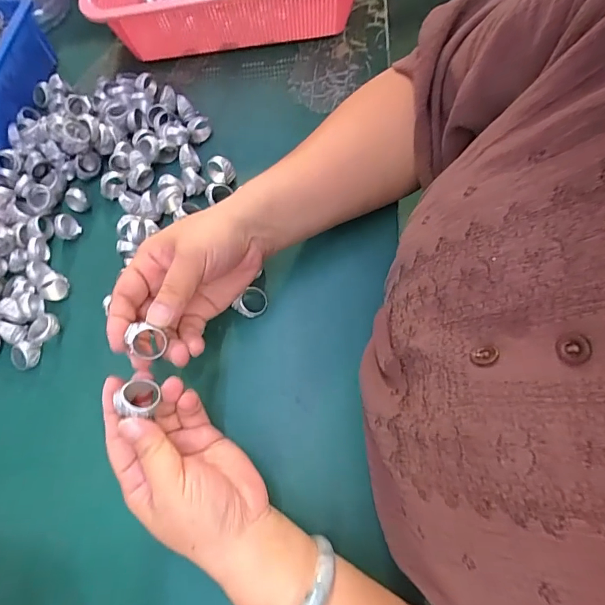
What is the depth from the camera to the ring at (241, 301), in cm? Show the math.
Edge pixels: (263, 290), (241, 314)
Actual size parallel to the image plane: about 2.9 cm
Size in pixels = sqrt((263 - 241)^2 + (314 - 290)^2) = 33 px
Focal length: about 400 px
Distance = focal length * actual size / size in pixels = 400 * 2.9 / 33 = 35.2 cm
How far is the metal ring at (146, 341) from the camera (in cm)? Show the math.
Edge pixels: (124, 341), (168, 341)
Actual size parallel to the image plane: about 2.9 cm
Size in pixels = 168 - 124 = 44 px
Distance = focal length * actual size / size in pixels = 400 * 2.9 / 44 = 26.4 cm
